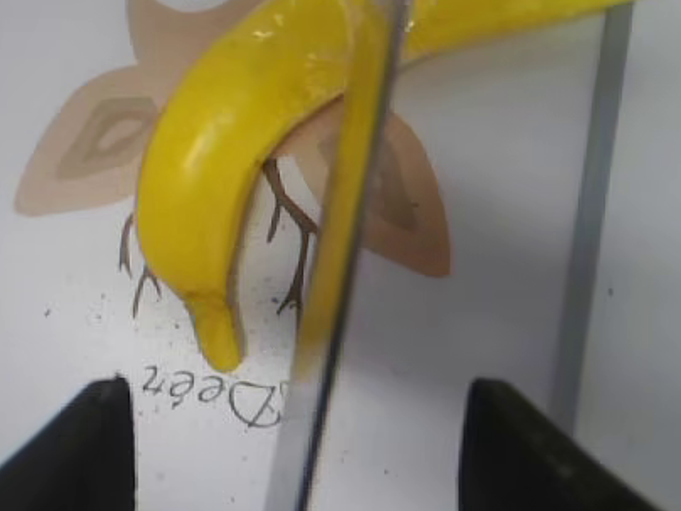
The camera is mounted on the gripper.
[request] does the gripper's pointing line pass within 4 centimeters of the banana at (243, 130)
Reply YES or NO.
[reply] YES
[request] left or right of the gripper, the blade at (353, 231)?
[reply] Right
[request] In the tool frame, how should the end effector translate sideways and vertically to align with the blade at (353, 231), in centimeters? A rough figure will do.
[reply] Right: 2 centimeters; down: 2 centimeters
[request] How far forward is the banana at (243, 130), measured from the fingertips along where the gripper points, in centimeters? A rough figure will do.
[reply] Roughly 12 centimeters
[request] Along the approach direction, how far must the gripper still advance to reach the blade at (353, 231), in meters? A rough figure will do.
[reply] Roughly 0.14 meters
